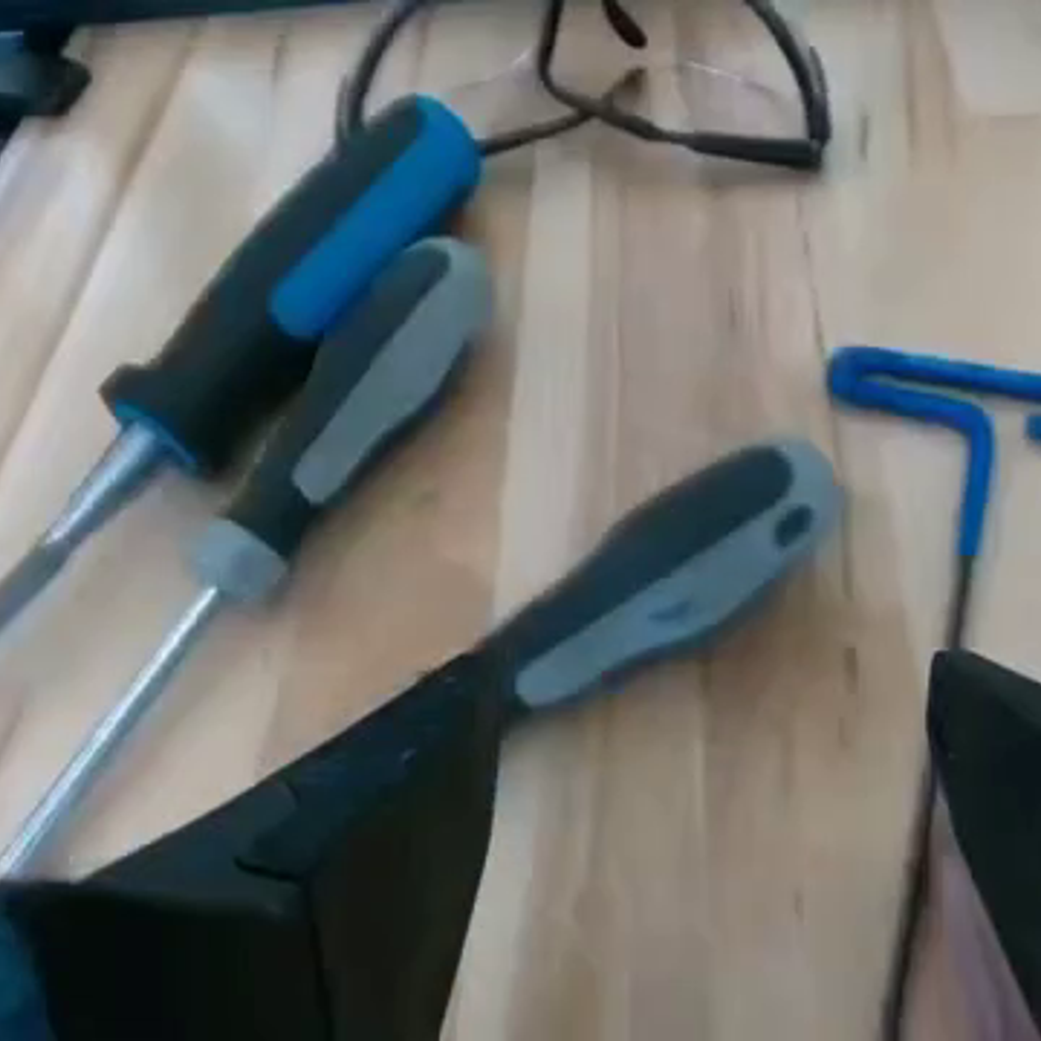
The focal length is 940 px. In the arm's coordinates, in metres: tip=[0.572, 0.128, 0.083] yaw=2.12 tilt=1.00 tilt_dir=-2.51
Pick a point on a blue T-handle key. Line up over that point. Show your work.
Blue T-handle key: at (975, 487)
Going straight down, the gripper lands at: (735, 868)
Error right in the picture ≈ 0.058 m
Error up in the picture ≈ 0.079 m
Picture right, in the arm's axes = (cos(yaw), sin(yaw)) = (cos(2.12), sin(2.12)) = (-0.522, 0.853)
Picture up, in the arm's axes = (-sin(yaw), cos(yaw)) = (-0.853, -0.522)
Move = error right · picture right + error up · picture up = 0.058 · (-0.522, 0.853) + 0.079 · (-0.853, -0.522) = (-0.098, 0.008) m
Goal = tip + move = (0.572, 0.128) + (-0.098, 0.008) = (0.474, 0.136) m
Length of the move = √((-0.098)² + 0.008²) = 0.098 m
Lined up already (within 0.02 m)? 0.098 ≥ 0.02, so no
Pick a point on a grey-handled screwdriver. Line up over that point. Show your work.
Grey-handled screwdriver: at (669, 573)
Going straight down, the gripper lands at: (735, 868)
Error right in the picture ≈ -0.009 m
Error up in the picture ≈ 0.047 m
Picture right, in the arm's axes = (cos(yaw), sin(yaw)) = (cos(2.12), sin(2.12)) = (-0.522, 0.853)
Picture up, in the arm's axes = (-sin(yaw), cos(yaw)) = (-0.853, -0.522)
Move = error right · picture right + error up · picture up = -0.009 · (-0.522, 0.853) + 0.047 · (-0.853, -0.522) = (-0.035, -0.032) m
Goal = tip + move = (0.572, 0.128) + (-0.035, -0.032) = (0.537, 0.096) m
Length of the move = √((-0.035)² + (-0.032)²) = 0.047 m
Lined up already (within 0.02 m)? 0.047 ≥ 0.02, so no
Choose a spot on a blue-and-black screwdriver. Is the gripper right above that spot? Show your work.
Blue-and-black screwdriver: at (279, 276)
Going straight down, the gripper lands at: (735, 868)
Error right in the picture ≈ -0.097 m
Error up in the picture ≈ 0.125 m
Picture right, in the arm's axes = (cos(yaw), sin(yaw)) = (cos(2.12), sin(2.12)) = (-0.522, 0.853)
Picture up, in the arm's axes = (-sin(yaw), cos(yaw)) = (-0.853, -0.522)
Move = error right · picture right + error up · picture up = -0.097 · (-0.522, 0.853) + 0.125 · (-0.853, -0.522) = (-0.056, -0.148) m
Goal = tip + move = (0.572, 0.128) + (-0.056, -0.148) = (0.516, -0.020) m
Length of the move = √((-0.056)² + (-0.148)²) = 0.158 m
Lined up (within 0.02 m)? 0.158 ≥ 0.02, so no
